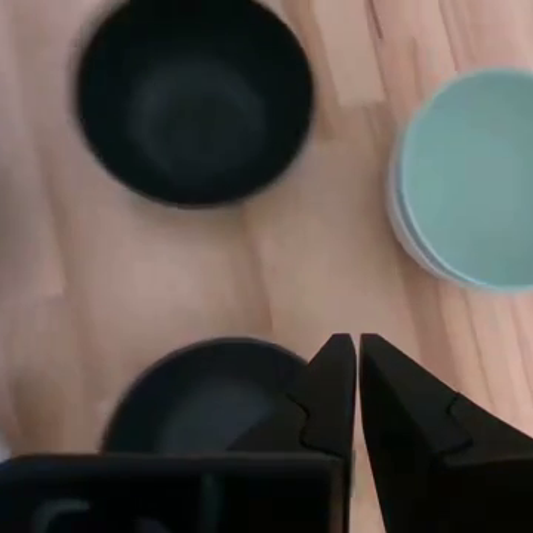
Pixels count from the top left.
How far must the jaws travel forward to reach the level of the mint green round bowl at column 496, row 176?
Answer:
Roughly 28.6 cm ahead of the tips.
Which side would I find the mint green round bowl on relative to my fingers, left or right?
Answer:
Right.
